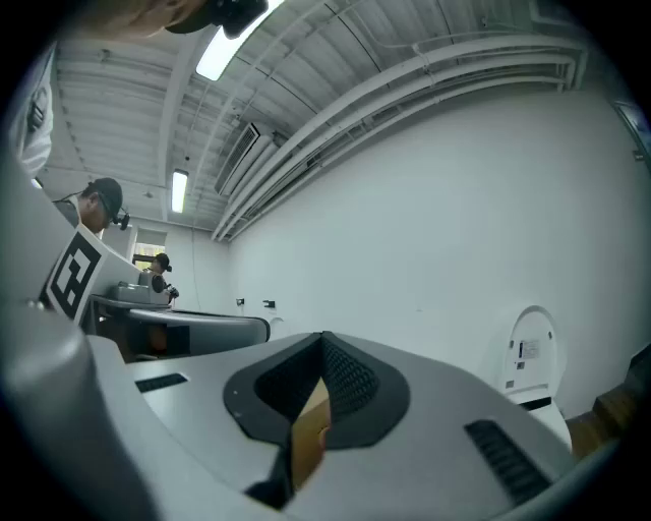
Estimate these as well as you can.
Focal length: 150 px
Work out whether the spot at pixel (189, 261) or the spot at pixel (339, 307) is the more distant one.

spot at pixel (189, 261)

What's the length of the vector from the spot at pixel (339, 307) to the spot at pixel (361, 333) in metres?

0.3

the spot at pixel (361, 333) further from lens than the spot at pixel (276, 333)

No.

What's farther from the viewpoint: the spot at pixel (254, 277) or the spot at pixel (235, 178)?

spot at pixel (254, 277)

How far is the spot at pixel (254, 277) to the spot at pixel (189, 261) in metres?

1.7

